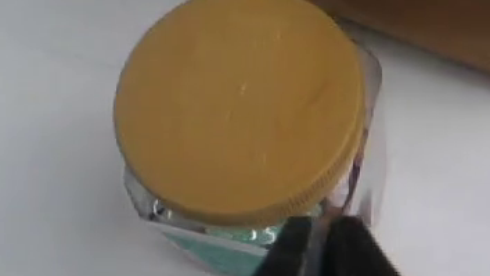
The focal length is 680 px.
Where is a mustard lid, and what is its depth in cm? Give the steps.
Location: (240, 107)
Edge pixels: (115, 106), (363, 106)
Apparent span = 363 - 115 = 248 px
Real span ≈ 9.3 cm
Depth = focal length × real span / apparent span = 680 × 9.3 / 248 = 25.5 cm
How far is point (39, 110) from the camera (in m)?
0.45
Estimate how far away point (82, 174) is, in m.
0.43
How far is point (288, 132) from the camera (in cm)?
24.6
